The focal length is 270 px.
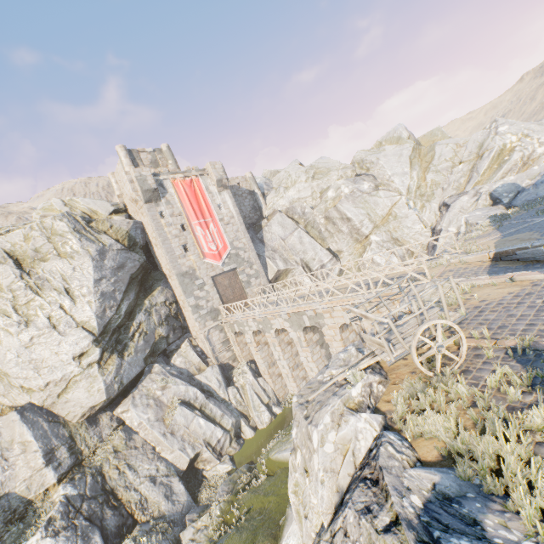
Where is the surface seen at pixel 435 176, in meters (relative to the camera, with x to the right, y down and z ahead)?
(17.54, -10.25, 29.16)

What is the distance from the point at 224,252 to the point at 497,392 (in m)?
23.8

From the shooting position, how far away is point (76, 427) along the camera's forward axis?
17.3 m

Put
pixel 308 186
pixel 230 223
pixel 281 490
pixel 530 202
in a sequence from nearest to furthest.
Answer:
pixel 281 490 < pixel 530 202 < pixel 230 223 < pixel 308 186

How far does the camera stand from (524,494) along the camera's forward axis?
297 centimetres

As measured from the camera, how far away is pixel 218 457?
18719 mm

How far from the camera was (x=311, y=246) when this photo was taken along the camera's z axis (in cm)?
3177

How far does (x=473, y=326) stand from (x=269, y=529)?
11874 mm

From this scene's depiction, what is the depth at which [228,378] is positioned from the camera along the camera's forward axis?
931 inches

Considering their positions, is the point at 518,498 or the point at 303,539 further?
the point at 303,539

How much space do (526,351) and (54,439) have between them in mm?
22628

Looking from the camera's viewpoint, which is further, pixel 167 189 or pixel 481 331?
pixel 167 189

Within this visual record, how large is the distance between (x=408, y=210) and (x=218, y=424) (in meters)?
26.9

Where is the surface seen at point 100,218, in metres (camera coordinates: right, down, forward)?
(-14.58, -4.52, 23.16)

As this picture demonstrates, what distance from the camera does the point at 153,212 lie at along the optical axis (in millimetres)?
23266

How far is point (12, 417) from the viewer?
16172mm

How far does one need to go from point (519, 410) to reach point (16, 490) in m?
21.9

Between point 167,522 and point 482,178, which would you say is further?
point 482,178

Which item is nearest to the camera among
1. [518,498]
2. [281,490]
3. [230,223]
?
[518,498]

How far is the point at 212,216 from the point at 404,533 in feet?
86.0

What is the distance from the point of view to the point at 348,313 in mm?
7062

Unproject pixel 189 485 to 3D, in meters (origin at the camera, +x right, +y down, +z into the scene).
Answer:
(-5.31, 13.70, 17.44)

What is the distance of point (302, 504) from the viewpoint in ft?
16.1
